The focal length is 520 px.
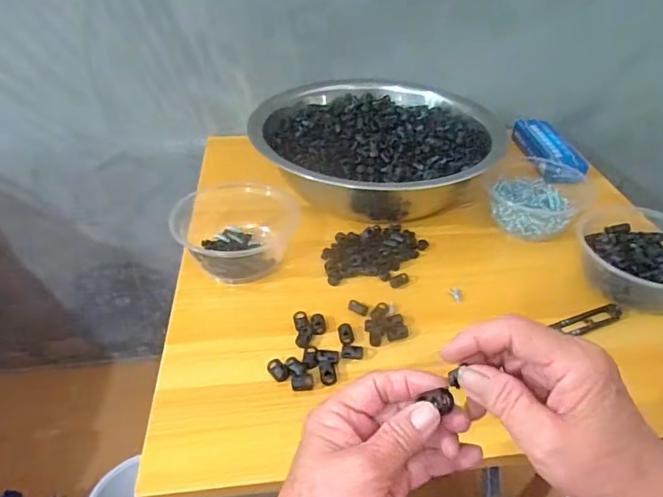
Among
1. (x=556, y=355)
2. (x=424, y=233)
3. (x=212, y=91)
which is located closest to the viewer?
(x=556, y=355)

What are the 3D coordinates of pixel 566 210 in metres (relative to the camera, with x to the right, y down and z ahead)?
(0.296, -0.048, 0.635)

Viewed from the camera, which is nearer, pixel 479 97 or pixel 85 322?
pixel 479 97

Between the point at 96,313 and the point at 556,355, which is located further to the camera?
the point at 96,313

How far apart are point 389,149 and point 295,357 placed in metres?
0.38

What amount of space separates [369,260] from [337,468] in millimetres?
340

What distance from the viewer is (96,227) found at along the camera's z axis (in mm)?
940

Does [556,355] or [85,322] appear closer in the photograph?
[556,355]

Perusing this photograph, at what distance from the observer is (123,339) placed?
108.9cm

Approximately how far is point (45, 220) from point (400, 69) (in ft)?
2.17

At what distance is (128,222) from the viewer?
937 millimetres

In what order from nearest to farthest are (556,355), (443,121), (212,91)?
(556,355) → (443,121) → (212,91)

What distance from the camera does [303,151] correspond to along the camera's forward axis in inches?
28.56

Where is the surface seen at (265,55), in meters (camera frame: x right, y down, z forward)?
(-0.098, -0.289, 0.780)

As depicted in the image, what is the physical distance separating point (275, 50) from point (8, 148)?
1.506ft

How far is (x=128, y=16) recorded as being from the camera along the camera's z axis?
749mm

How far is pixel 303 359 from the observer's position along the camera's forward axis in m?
0.47

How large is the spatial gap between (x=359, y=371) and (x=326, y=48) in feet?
1.68

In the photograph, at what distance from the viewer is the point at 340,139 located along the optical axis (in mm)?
752

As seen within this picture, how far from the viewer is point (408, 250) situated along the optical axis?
60.0cm

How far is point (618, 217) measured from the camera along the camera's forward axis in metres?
0.67

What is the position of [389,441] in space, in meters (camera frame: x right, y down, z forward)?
(0.030, 0.098, 0.261)

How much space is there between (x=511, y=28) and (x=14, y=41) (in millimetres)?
734
